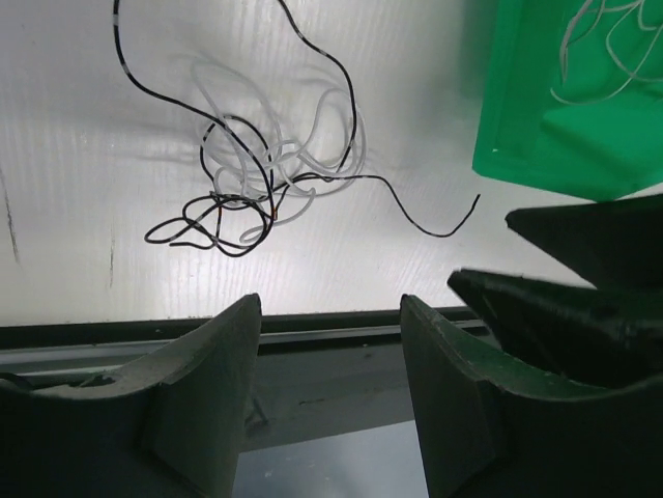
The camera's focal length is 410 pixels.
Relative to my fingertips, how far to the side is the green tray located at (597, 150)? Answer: 14.3 centimeters to the right
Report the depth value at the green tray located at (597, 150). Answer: ~21.6 centimeters
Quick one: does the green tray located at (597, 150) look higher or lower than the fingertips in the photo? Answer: higher
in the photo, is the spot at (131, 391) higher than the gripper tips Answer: no
